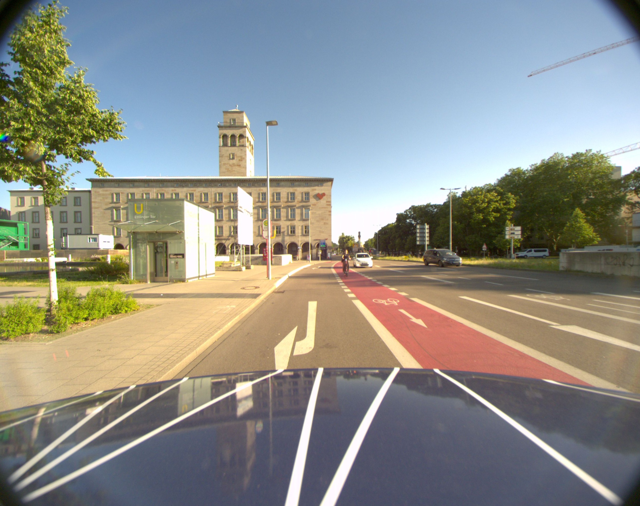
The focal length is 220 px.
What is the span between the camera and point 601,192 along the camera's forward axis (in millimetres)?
51147

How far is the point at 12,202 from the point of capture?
57853 millimetres

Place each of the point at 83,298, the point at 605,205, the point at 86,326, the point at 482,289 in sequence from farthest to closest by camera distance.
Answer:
the point at 605,205
the point at 482,289
the point at 83,298
the point at 86,326

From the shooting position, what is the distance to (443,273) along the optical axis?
15.5 m

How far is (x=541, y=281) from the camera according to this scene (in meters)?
10.8

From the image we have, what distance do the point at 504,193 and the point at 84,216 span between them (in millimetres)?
105390

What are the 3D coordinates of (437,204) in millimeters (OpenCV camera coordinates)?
(37286, -16260, 72032)

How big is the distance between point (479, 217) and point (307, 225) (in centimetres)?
3862

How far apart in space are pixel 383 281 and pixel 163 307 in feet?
33.1

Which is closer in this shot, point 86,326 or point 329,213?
point 86,326

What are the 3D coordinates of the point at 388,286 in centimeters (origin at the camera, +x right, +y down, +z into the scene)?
(312, 147, 1052)

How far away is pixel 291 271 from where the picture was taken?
1879 cm

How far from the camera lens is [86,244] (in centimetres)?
4429

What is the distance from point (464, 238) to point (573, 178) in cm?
3743

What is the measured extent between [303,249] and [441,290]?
51.3m

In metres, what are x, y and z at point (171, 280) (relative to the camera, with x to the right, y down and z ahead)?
(-7.54, 1.23, 11.33)

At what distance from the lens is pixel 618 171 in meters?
60.8

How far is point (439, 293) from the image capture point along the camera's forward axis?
8639mm

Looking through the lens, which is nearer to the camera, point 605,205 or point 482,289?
point 482,289

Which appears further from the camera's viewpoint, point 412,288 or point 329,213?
point 329,213

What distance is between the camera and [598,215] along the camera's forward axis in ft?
164

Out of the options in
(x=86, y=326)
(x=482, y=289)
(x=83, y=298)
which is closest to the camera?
(x=86, y=326)

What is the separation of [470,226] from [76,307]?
229 ft
